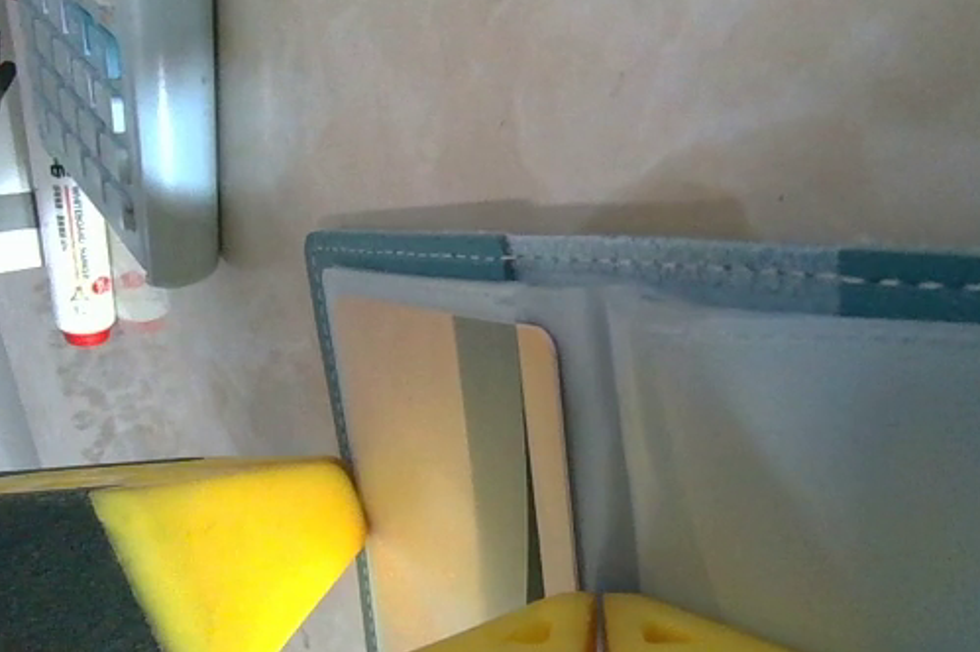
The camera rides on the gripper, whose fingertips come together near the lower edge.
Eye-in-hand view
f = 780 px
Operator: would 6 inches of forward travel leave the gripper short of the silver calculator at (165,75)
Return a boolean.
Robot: False
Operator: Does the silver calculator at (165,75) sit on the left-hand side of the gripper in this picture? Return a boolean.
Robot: True
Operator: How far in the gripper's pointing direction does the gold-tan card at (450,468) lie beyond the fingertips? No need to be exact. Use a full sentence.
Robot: Projected onto the approach axis, the distance from the fingertips to the gold-tan card at (450,468) comes to 1 inch.
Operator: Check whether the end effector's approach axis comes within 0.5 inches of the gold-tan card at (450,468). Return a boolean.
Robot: False
